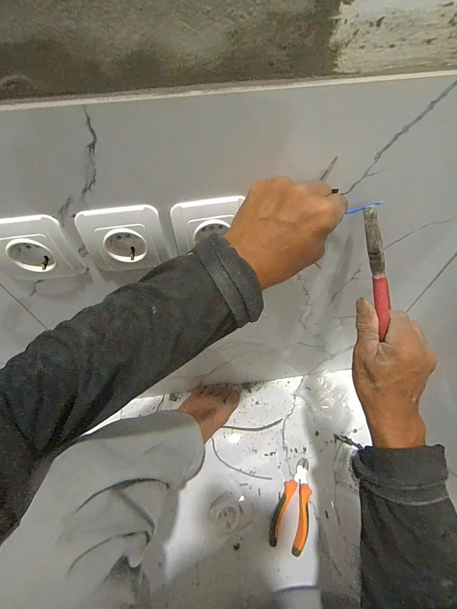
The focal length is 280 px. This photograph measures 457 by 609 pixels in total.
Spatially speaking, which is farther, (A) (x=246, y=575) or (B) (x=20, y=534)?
(A) (x=246, y=575)

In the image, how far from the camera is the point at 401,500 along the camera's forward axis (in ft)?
0.90

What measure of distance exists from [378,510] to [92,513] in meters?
0.27

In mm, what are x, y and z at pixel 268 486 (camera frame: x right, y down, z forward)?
(80, 366, 570)

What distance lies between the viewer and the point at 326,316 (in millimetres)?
484

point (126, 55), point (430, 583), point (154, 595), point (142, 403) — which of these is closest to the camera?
point (126, 55)

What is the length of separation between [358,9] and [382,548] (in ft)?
1.47

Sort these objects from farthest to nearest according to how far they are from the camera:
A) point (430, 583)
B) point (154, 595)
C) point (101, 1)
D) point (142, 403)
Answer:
1. point (142, 403)
2. point (154, 595)
3. point (430, 583)
4. point (101, 1)

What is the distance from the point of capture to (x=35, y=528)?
0.609 ft

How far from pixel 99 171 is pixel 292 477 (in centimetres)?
62.0

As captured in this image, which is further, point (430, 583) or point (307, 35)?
point (430, 583)

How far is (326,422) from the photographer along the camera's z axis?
63.4cm

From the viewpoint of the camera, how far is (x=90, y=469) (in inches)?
9.39

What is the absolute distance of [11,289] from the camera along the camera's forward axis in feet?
1.10

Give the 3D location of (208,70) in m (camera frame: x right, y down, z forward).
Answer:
(-0.015, -0.170, 0.207)

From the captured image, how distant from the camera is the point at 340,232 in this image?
13.16 inches

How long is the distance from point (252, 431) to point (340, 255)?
0.44 m

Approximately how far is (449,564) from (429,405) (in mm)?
265

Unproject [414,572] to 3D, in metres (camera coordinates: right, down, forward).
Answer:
(0.166, 0.239, 0.253)

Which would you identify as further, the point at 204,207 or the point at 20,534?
the point at 204,207

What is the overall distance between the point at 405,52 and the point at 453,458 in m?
0.52

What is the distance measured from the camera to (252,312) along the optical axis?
263mm

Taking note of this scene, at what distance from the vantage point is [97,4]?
6.90 inches
